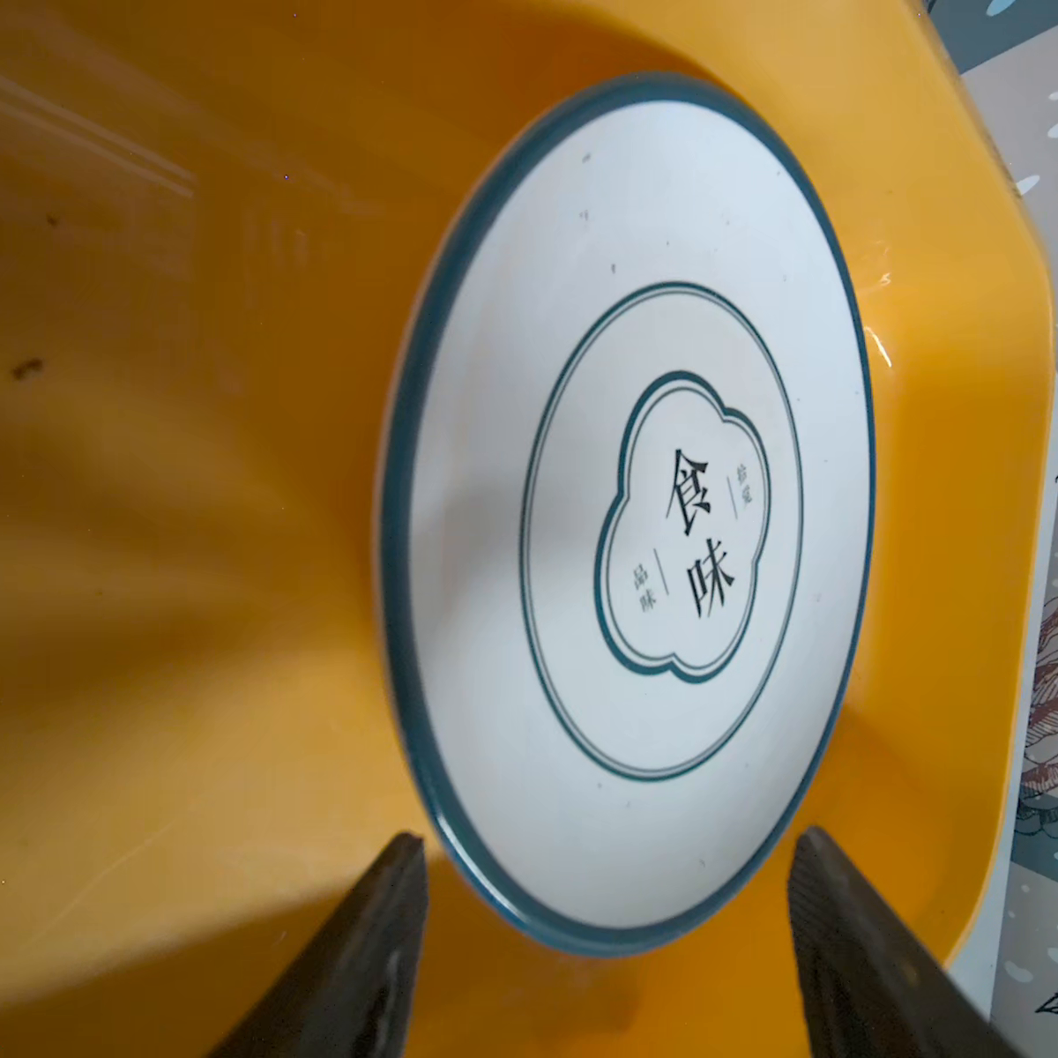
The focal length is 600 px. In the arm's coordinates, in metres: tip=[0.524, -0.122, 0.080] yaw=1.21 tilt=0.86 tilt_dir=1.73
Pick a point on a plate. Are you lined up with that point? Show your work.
Plate: at (630, 457)
Going straight down, the gripper lands at: (506, 799)
Error right in the picture ≈ 0.042 m
Error up in the picture ≈ 0.060 m
Picture right, in the arm's axes = (cos(yaw), sin(yaw)) = (cos(1.21), sin(1.21)) = (0.353, 0.936)
Picture up, in the arm's axes = (-sin(yaw), cos(yaw)) = (-0.936, 0.353)
Move = error right * picture right + error up * picture up = 0.042 * (0.353, 0.936) + 0.060 * (-0.936, 0.353) = (-0.041, 0.060) m
Target = tip + move = (0.524, -0.122) + (-0.041, 0.060) = (0.483, -0.062) m
Distance to move = sqrt((-0.041)^2 + 0.060^2) = 0.073 m
Lined up (within 0.02 m)? 0.073 >= 0.02, so no
